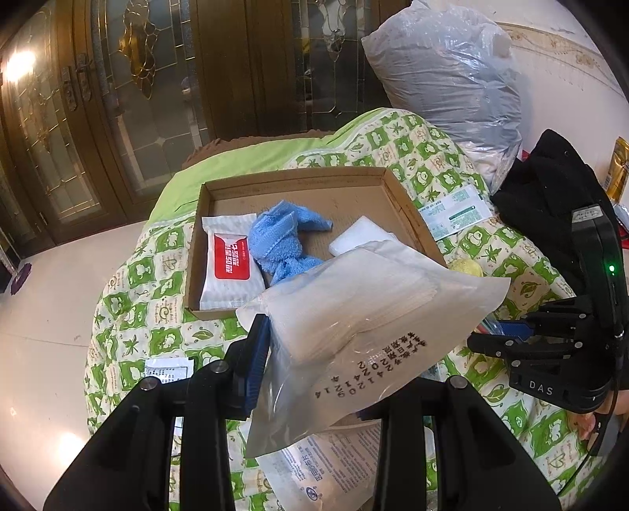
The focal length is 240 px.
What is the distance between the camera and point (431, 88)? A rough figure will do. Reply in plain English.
That's 39 cm.

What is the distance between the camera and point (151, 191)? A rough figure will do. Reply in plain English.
That's 114 cm.

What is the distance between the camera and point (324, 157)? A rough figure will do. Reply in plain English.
That's 41 cm.

